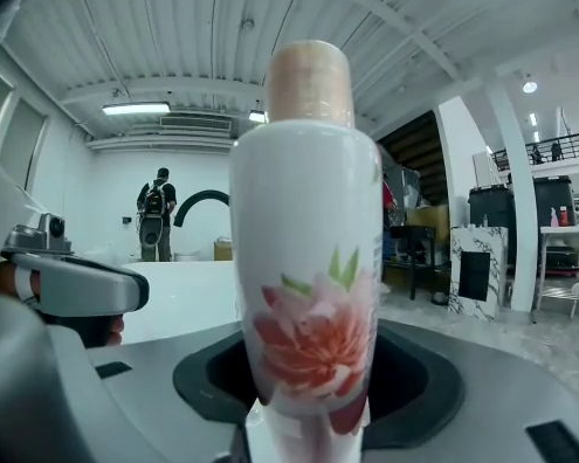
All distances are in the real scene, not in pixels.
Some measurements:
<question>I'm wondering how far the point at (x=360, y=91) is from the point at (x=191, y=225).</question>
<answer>They're about 380 cm apart.</answer>
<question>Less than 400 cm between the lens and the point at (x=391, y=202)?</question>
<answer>yep</answer>
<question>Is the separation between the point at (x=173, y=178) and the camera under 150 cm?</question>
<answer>nope</answer>
